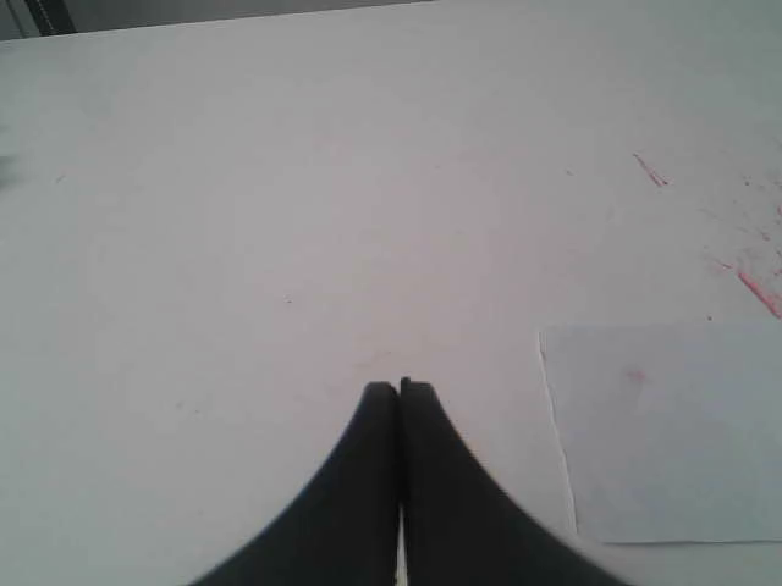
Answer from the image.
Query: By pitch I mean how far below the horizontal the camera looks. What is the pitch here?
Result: About 44 deg.
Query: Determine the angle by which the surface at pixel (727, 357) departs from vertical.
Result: About 89 deg.
